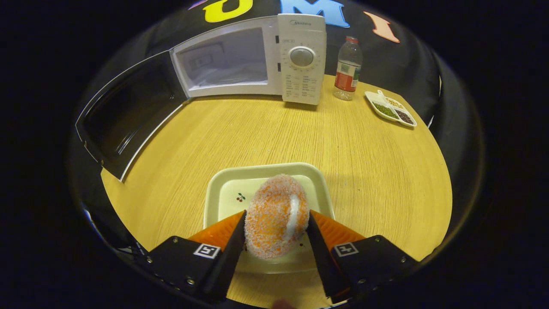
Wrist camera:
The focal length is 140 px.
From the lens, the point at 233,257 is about 7.6cm away.
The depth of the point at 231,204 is 16.1cm.
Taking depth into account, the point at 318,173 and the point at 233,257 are 14.3cm apart.
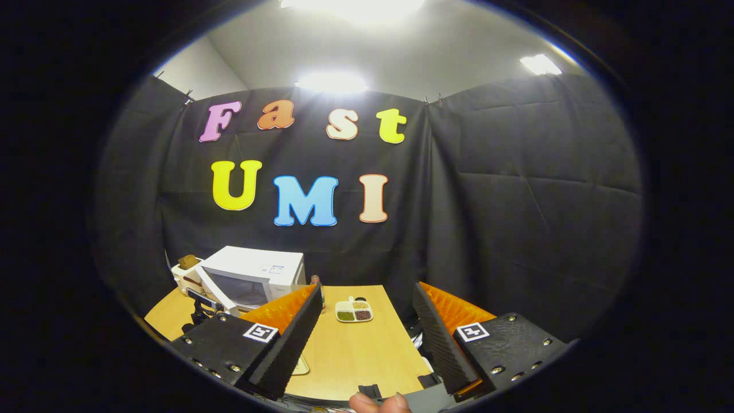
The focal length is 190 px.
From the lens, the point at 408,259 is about 97.9cm away.
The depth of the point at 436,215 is 87.5cm.
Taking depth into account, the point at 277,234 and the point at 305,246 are 16.5cm apart.
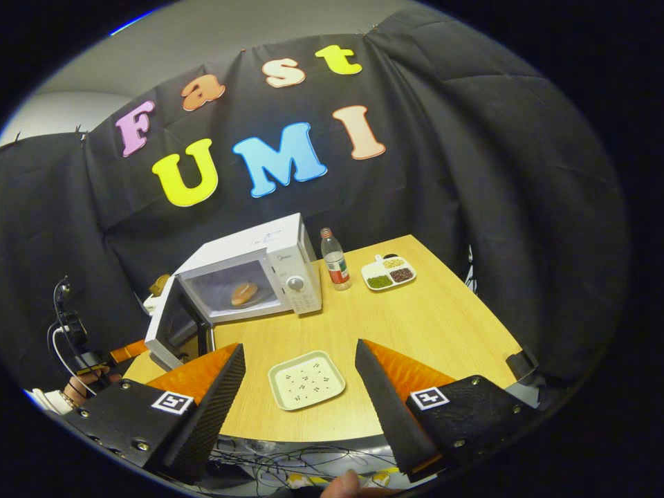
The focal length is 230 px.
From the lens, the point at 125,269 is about 76.2cm away.
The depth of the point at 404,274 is 64.7cm.
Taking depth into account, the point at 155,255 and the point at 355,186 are 102.4cm apart.
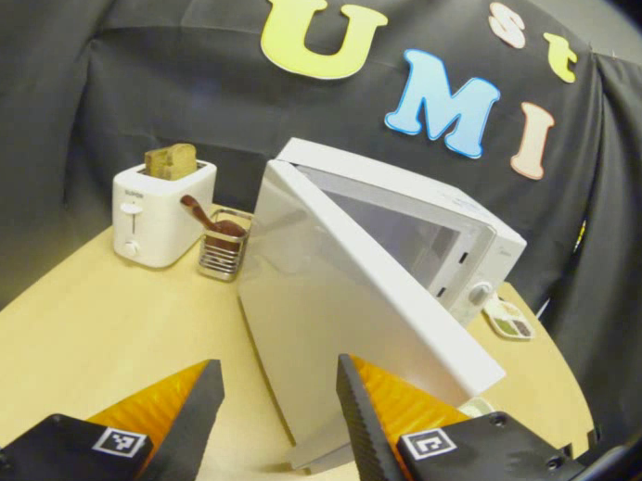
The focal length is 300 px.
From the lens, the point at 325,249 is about 23.1cm away.
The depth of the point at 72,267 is 38.0cm.
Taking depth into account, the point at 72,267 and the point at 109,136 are 53.0cm apart.
